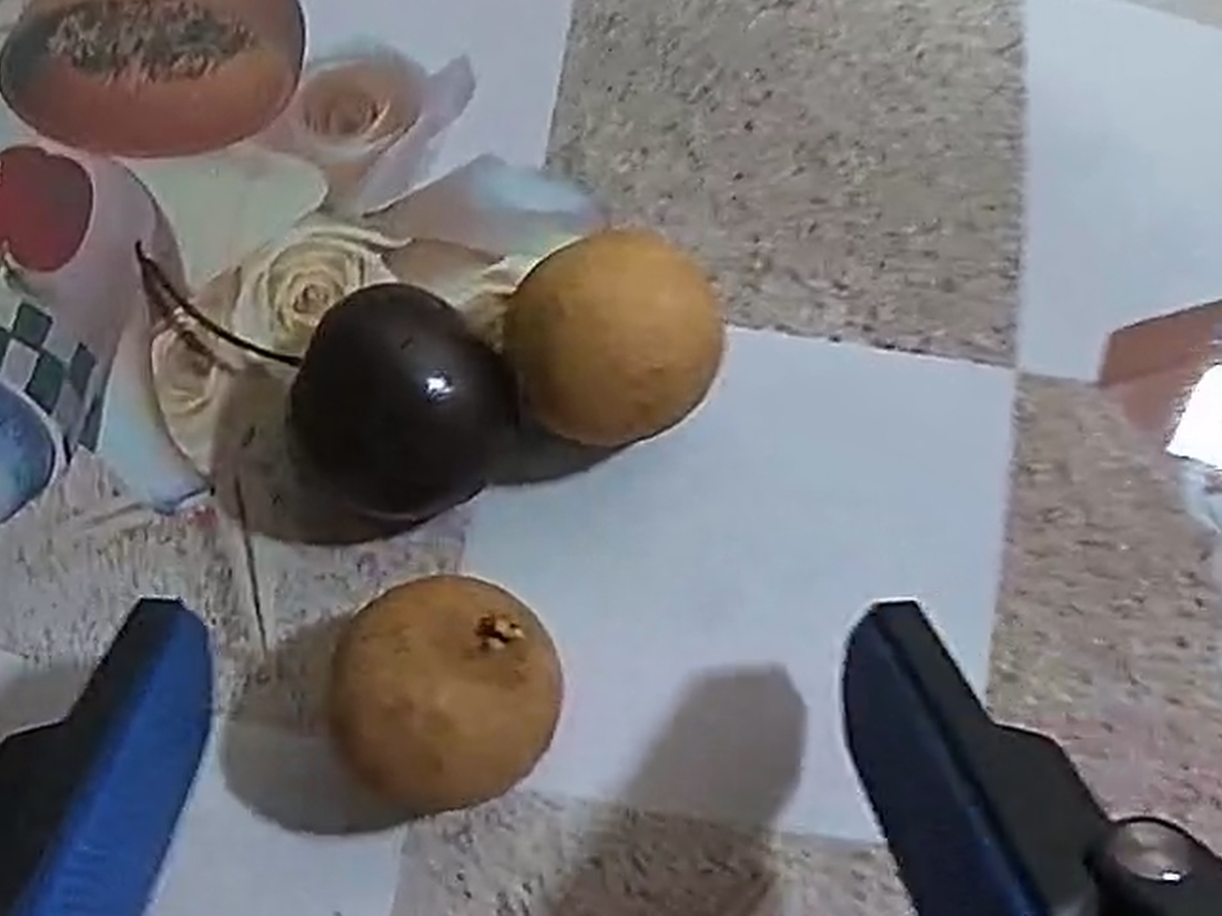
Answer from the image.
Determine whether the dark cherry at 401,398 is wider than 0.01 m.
Yep.

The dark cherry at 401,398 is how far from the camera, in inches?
5.1 in.

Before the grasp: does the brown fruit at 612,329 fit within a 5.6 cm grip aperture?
Yep.

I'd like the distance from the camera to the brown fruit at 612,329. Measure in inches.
5.0 in.

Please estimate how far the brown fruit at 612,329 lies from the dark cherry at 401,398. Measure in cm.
2.5 cm.

